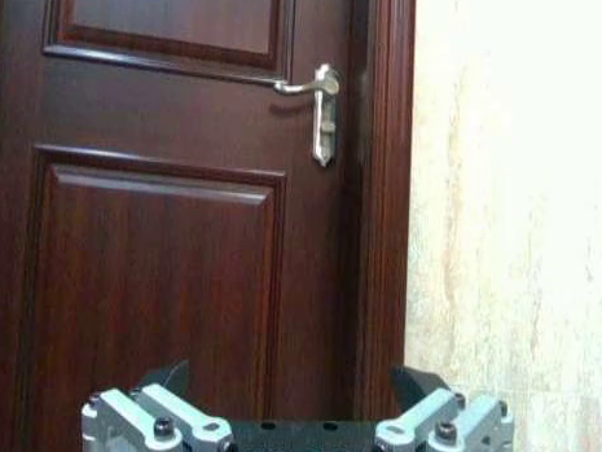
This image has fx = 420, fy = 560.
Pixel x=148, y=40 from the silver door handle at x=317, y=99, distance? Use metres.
I get 0.337 metres.
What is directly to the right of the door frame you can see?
A pale, streaky wall
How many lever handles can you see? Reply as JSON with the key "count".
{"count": 1}
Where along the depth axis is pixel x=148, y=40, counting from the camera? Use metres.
0.793 metres.
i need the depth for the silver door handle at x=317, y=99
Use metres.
The depth is 0.842 metres.
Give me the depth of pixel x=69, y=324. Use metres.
About 0.740 metres from the camera.
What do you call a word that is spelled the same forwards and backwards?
It is called a palindrome.
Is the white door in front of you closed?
The door is dark reddish-brown rather than white, and it looks closed.
